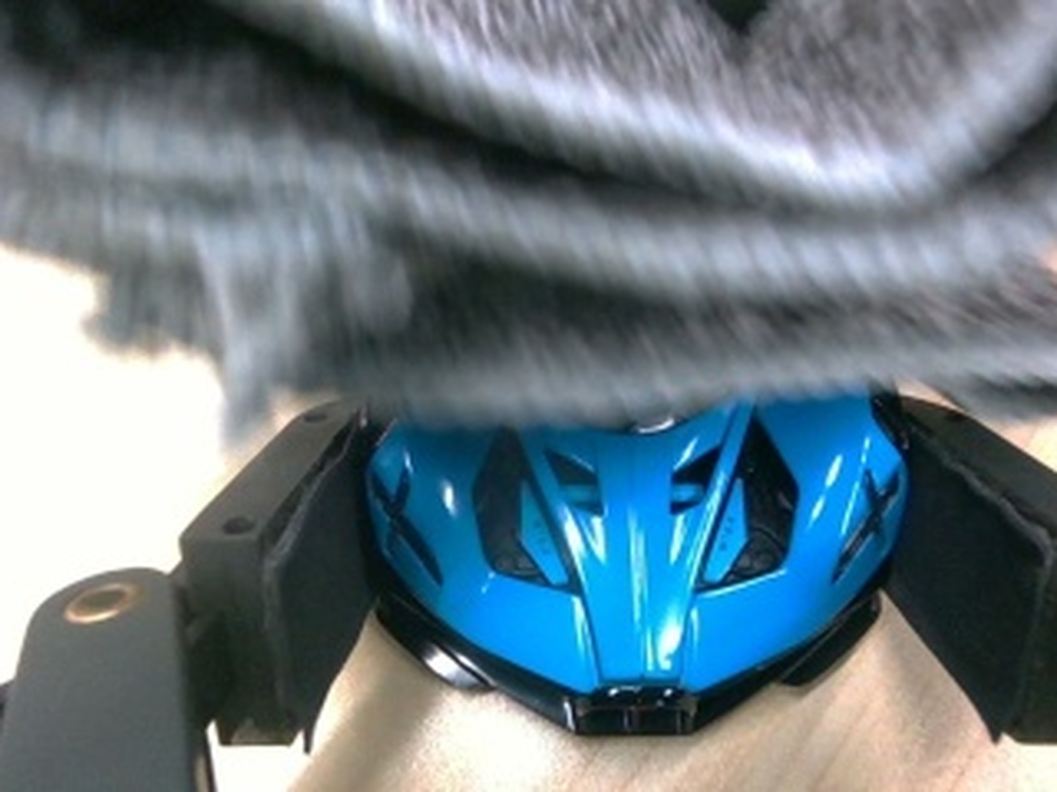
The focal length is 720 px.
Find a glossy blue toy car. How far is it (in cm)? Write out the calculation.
Location: (635, 569)
Opposite edges: (389, 586), (887, 556)
Apparent size = √((887 - 389)² + (586 - 556)²) = 499 px
True size ≈ 5.6 cm
Distance from the camera = focal length × true size / apparent size = 720 × 5.6 / 499 = 8.1 cm
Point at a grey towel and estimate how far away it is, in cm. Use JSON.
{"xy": [480, 209], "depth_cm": 5.1}
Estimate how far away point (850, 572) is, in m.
0.079
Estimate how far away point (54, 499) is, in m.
0.109
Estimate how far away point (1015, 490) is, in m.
0.068
